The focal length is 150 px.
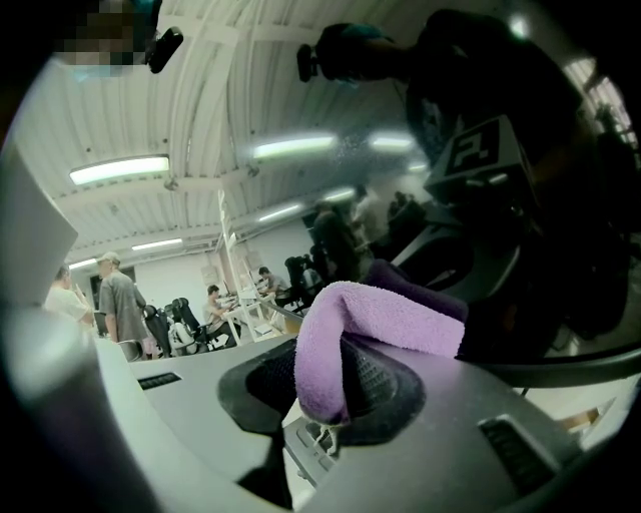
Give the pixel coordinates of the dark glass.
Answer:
(481,200)

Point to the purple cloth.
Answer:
(351, 327)

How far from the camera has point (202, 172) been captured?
197.4 centimetres

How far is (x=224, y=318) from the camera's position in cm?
241.1

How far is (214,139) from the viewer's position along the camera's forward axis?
1491 mm
